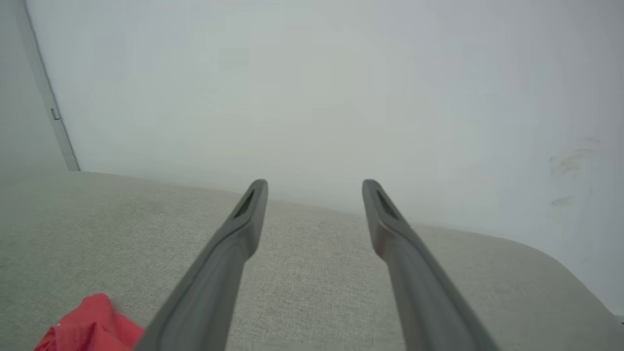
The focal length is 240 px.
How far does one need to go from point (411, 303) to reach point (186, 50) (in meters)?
0.70

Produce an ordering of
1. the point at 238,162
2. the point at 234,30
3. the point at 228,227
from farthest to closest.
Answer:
the point at 238,162
the point at 234,30
the point at 228,227

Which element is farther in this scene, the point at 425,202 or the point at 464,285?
the point at 425,202

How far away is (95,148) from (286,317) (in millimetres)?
893

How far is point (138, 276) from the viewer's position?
0.28 m

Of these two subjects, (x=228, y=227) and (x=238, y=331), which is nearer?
(x=228, y=227)

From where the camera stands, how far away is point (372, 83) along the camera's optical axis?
1.691ft

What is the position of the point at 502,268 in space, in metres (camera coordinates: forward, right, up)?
(0.341, 0.282, -0.141)

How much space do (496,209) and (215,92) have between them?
73.5 cm

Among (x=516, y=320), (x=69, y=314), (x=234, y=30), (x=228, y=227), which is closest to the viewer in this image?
(x=228, y=227)

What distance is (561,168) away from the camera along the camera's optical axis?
19.27 inches

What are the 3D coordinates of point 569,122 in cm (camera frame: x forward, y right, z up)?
(45.9, 52.5, 10.2)

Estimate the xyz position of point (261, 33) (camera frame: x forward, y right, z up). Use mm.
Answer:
(531, -110, 311)

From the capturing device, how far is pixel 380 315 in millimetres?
255

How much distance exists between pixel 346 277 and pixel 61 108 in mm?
1022

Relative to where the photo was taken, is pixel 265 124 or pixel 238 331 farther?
pixel 265 124

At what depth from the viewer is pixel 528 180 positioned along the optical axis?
513 mm

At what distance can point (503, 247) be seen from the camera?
0.40 m

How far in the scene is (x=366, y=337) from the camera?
233 millimetres

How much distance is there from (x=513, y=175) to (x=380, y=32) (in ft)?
1.39

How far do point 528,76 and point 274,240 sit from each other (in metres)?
0.57

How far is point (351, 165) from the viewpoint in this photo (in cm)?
58.9

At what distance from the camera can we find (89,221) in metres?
0.37
